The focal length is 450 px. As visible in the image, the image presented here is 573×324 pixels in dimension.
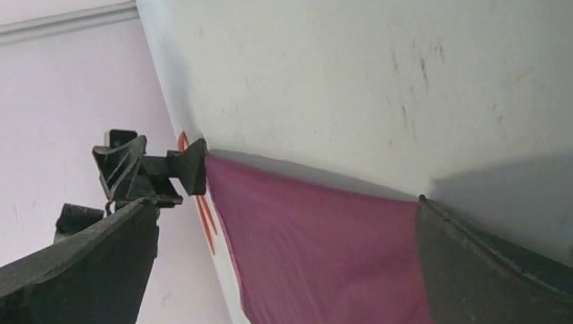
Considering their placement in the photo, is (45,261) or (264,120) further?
(264,120)

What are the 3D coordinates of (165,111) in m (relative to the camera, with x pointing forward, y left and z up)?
(0.965, 0.258, 0.109)

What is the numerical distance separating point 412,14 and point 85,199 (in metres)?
0.93

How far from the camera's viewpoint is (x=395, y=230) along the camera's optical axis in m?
0.17

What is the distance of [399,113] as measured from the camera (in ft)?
0.48

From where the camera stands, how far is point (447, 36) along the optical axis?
11.6 cm

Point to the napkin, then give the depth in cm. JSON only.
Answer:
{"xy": [335, 279], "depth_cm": 25.3}

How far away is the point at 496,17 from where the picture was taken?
0.10 meters

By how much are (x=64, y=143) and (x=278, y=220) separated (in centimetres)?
73.5

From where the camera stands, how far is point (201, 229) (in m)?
1.01

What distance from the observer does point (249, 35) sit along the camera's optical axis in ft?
0.88

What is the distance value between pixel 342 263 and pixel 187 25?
30.4cm

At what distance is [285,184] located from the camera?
0.914ft

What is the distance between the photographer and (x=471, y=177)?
12.4 cm

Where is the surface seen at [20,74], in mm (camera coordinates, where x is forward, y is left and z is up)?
(871, 517, 170)

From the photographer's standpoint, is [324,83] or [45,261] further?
[324,83]

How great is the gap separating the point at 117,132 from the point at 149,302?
486mm

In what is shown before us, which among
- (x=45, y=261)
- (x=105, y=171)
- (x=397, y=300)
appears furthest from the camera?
(x=105, y=171)
